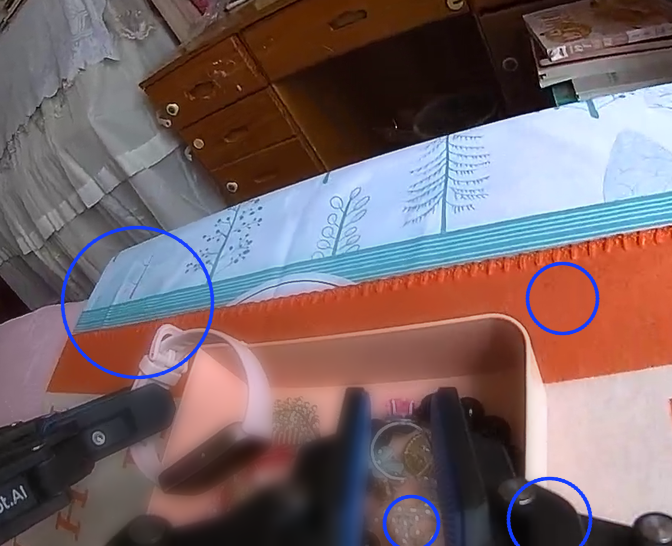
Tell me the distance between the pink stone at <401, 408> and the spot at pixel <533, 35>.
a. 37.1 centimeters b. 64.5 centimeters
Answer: b
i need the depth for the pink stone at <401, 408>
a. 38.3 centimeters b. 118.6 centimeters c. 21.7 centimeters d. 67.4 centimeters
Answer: c
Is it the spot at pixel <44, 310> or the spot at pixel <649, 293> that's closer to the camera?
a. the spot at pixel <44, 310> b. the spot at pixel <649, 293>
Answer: b
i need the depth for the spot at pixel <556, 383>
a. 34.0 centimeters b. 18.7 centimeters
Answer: b
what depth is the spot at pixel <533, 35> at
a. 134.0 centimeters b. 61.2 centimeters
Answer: b
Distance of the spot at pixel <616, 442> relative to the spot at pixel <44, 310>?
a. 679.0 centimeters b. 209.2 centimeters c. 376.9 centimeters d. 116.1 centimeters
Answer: d
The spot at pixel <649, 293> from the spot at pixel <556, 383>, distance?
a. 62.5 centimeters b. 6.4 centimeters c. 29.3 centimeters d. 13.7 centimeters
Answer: b
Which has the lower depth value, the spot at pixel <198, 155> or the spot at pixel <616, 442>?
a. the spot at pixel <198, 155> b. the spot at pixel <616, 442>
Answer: b
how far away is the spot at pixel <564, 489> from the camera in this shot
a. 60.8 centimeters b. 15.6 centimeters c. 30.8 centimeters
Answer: b
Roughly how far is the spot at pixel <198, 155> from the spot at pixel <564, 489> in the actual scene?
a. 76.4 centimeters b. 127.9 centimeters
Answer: b
